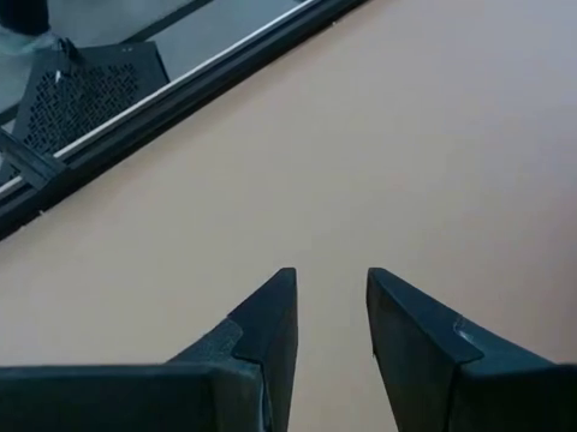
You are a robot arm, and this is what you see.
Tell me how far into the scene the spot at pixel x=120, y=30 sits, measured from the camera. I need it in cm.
162.6 centimetres.
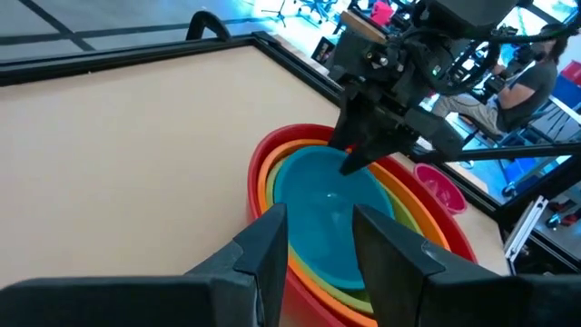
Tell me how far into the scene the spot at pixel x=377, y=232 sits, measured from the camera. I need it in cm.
8.2 centimetres.
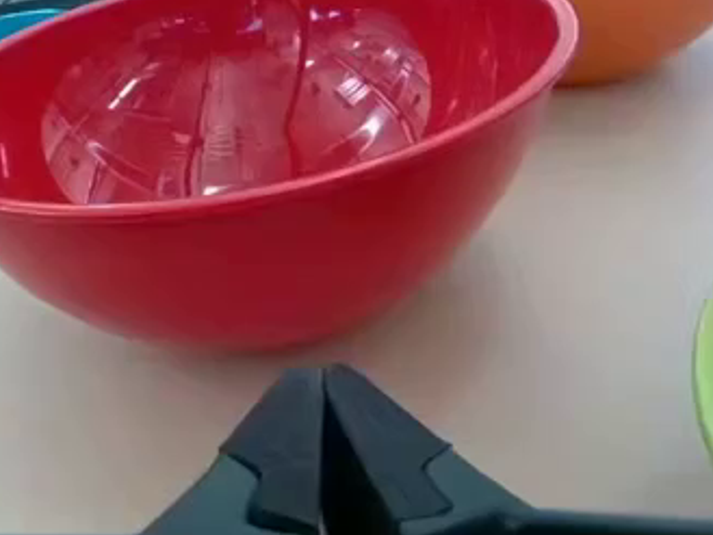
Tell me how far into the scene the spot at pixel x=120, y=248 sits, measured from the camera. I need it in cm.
18.9 centimetres.
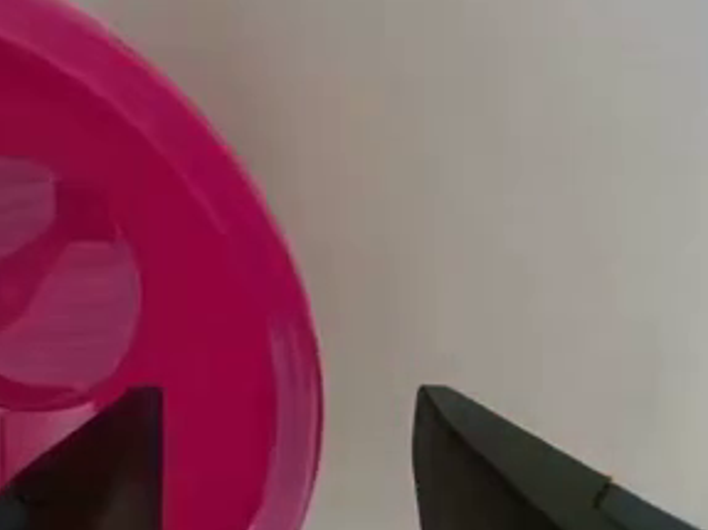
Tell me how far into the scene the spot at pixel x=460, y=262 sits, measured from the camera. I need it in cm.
16.3 centimetres.
